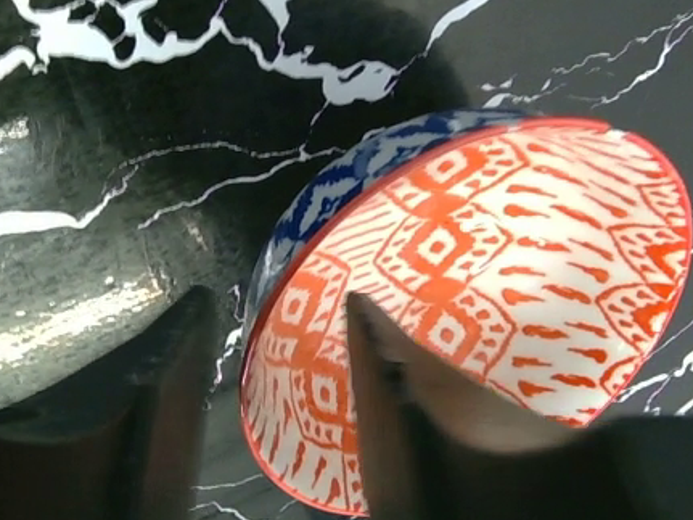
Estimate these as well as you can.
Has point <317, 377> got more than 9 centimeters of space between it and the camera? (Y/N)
Y.
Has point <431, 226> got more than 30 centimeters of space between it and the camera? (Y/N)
N.
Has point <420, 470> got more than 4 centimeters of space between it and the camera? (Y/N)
Y.
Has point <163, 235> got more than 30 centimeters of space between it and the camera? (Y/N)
N.
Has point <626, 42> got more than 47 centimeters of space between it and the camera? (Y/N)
N.
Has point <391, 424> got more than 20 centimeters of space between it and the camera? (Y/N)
N.
